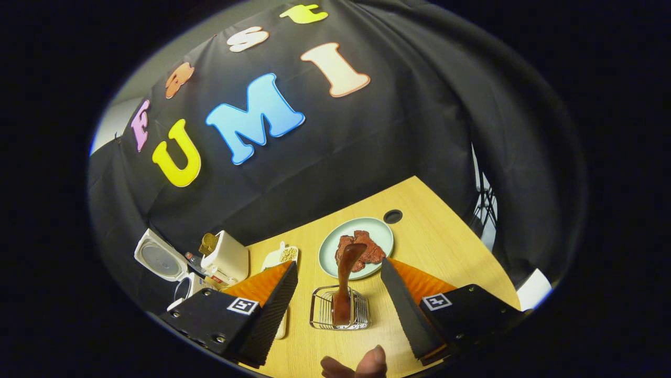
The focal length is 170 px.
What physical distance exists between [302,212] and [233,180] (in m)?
0.340

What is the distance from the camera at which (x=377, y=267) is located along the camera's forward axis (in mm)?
309

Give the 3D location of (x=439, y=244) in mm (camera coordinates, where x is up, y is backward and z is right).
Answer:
(-123, -293, 214)

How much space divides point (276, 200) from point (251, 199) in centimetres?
11.5

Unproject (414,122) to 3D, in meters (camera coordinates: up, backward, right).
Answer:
(0.290, -0.515, 0.281)

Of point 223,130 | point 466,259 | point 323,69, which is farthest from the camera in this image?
point 223,130

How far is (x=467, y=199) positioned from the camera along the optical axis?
572 mm

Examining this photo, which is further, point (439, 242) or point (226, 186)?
point (226, 186)

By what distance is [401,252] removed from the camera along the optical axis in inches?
13.05

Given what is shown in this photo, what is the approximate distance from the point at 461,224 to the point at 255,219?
2.511 feet

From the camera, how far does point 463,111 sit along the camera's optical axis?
36.5 centimetres

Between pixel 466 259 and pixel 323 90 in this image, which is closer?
pixel 466 259

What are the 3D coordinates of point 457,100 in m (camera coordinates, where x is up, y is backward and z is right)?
(0.338, -0.354, 0.386)

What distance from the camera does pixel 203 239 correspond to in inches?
18.06

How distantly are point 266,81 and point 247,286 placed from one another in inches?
26.86

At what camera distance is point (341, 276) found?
0.194 meters

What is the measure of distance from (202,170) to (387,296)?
2.726 ft

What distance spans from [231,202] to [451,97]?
985mm

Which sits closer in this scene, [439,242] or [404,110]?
[439,242]

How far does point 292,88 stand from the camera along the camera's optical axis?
47.7 cm

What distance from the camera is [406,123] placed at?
53.0 centimetres

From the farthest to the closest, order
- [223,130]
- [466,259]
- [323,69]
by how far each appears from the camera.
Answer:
[223,130]
[323,69]
[466,259]

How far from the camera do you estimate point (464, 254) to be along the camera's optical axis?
0.239m
